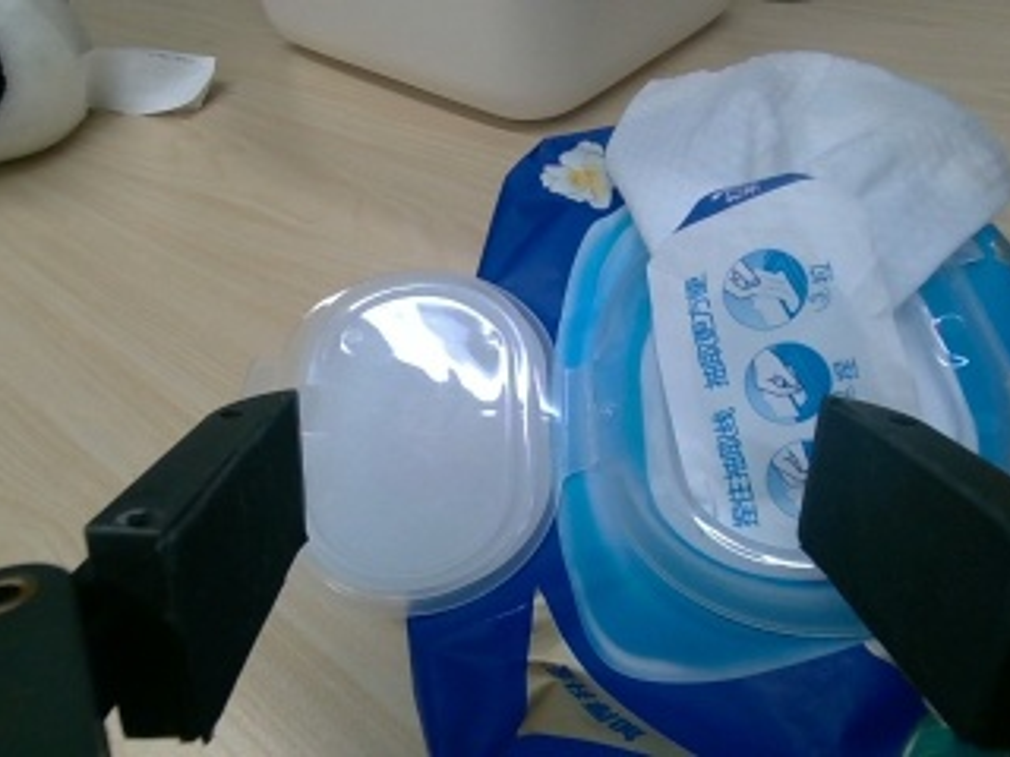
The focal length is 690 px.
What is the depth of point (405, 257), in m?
0.263
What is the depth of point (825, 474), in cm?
9.1
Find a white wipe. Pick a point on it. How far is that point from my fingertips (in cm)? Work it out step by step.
Where the fingertips would meet: pixel (539, 431), depth ≈ 11.2 cm
White wipe: pixel (831, 149), depth ≈ 14.7 cm
Forward = object depth - fingertip depth = 14.7 - 11.2 = 3.5 cm
Right of the fingertips ≈ 6.6 cm
Down from the fingertips ≈ -5.8 cm
Distance = sqrt(forward^2 + right^2 + down^2) = sqrt(3.5^2 + 6.6^2 + (-5.8)^2) = 9.5 cm
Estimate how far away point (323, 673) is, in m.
0.160
